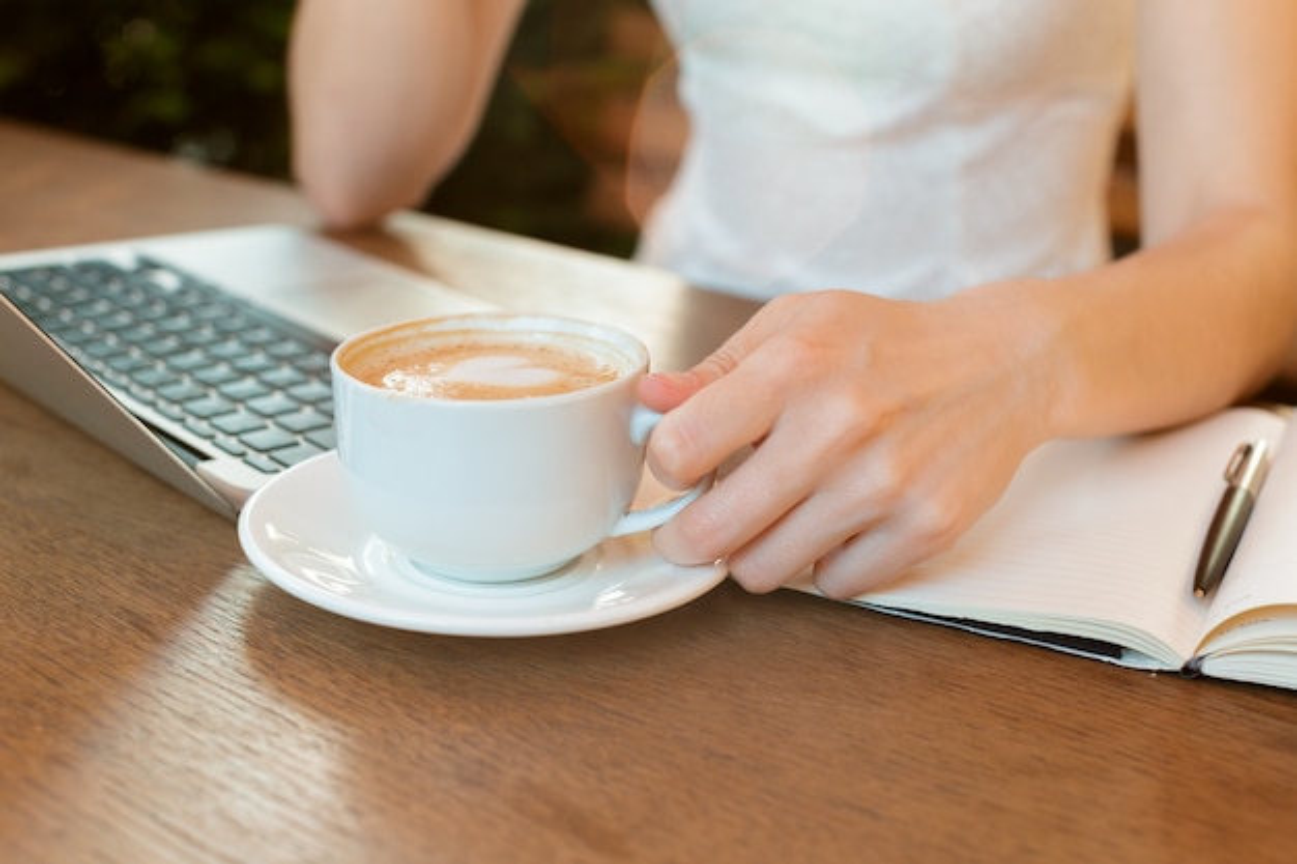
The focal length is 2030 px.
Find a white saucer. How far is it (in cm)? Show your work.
Pixel: (425, 601)
Edge pixels: (239, 535), (715, 585)
Size in pixels = sqrt((715 - 239)^2 + (585 - 535)^2) = 479 px
Real size: about 14.9 cm
Distance = focal length * real size / size in pixels = 2030 * 14.9 / 479 = 63.1 cm
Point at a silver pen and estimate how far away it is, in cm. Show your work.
Pixel: (1231, 512)
Edge pixels: (1200, 595), (1260, 440)
Size in pixels = sqrt((1260 - 1200)^2 + (595 - 440)^2) = 166 px
Real size: about 5.6 cm
Distance = focal length * real size / size in pixels = 2030 * 5.6 / 166 = 68.5 cm
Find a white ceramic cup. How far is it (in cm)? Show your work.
Pixel: (498, 454)
Edge pixels: (340, 442), (705, 483)
Size in pixels = sqrt((705 - 340)^2 + (483 - 442)^2) = 367 px
Real size: about 11.0 cm
Distance = focal length * real size / size in pixels = 2030 * 11.0 / 367 = 60.8 cm
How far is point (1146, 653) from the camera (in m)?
0.623
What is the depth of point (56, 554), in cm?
66.2
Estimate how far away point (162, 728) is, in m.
0.571
